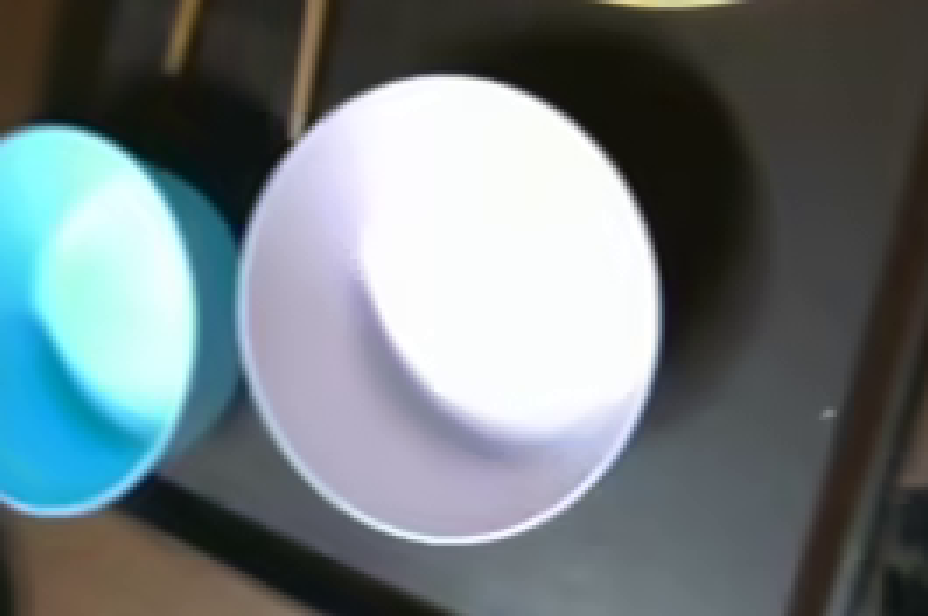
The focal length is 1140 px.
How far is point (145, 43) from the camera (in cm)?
40.1
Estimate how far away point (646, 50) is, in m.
0.32
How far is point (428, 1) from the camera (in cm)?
35.0
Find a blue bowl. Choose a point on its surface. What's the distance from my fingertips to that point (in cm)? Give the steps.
Where the fingertips would meet: at (421, 594), depth ≈ 9.5 cm
Blue bowl: at (71, 344), depth ≈ 40.3 cm
Ahead = object depth − fingertip depth = 40.3 − 9.5 = 30.8 cm
Right of the fingertips ≈ -12.5 cm
Down from the fingertips ≈ 2.5 cm
Straight-line distance = √(ahead² + right² + down²) = √(30.8² + (-12.5)² + 2.5²) = 33.3 cm
